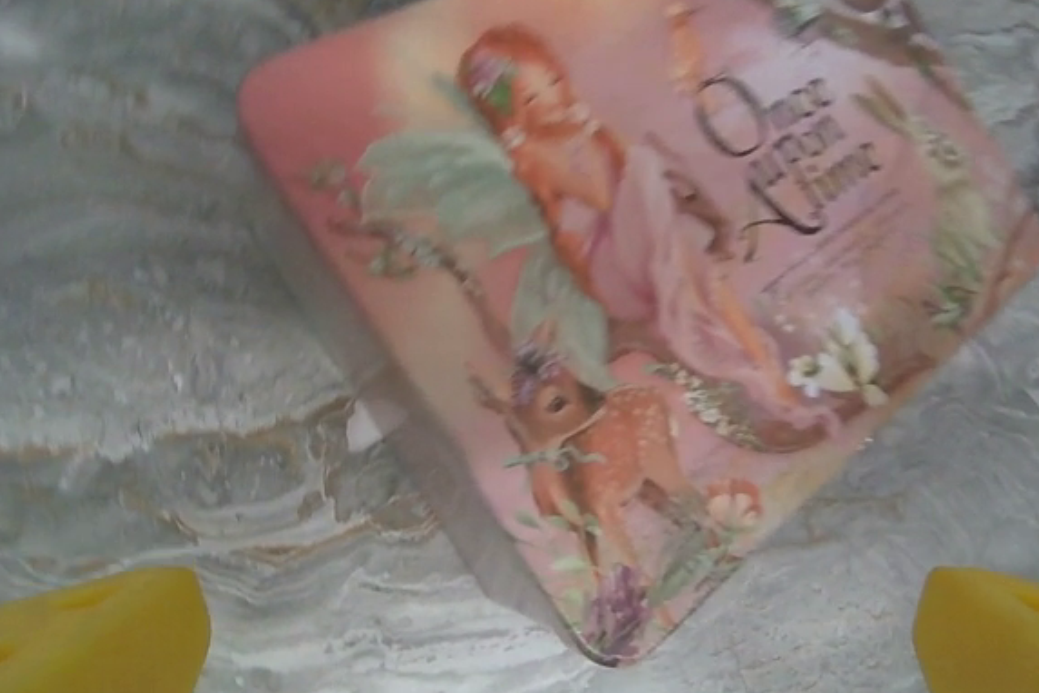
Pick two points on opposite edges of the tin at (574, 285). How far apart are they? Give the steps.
Actual span ≈ 25.9 cm
Endpoints: (351, 422), (943, 60)
Span in pixels = √((943 - 351)² + (422 - 60)²) = 694 px
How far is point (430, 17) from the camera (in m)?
0.193
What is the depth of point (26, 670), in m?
0.065
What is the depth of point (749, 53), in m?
0.235
